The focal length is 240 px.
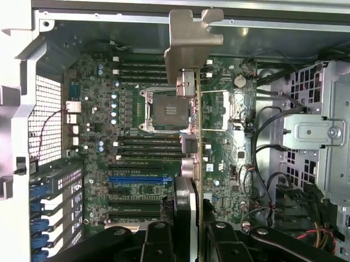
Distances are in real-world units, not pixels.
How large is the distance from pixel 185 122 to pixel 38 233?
25.2 centimetres

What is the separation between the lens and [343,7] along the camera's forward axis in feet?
1.358

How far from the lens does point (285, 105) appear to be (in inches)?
16.05

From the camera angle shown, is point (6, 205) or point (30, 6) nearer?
point (30, 6)

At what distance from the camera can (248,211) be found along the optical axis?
40.4 centimetres

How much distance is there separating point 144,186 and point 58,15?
269 millimetres

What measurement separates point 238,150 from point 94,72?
27.0cm

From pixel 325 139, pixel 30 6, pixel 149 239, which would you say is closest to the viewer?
pixel 149 239

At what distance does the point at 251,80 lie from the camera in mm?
394

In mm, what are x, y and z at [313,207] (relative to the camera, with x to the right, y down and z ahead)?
(193, 107, 325)

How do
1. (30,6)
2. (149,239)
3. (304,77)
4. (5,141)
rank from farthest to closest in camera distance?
(5,141) > (304,77) > (30,6) > (149,239)

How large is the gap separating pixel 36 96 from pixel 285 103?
37.3 centimetres

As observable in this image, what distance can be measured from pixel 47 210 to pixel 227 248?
272mm

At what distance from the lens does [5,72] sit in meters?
0.399

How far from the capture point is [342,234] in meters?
0.316

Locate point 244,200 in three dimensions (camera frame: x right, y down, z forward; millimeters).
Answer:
(120, 120, 403)

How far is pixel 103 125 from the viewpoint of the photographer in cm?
38.9

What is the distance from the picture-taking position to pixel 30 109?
0.811 feet

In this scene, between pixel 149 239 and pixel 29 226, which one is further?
pixel 29 226

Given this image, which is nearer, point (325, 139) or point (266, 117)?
point (325, 139)

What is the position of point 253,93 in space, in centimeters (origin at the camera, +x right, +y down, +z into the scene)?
(13.1, -6.3, 39.5)

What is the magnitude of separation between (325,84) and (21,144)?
1.240 feet

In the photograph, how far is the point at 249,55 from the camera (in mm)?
380
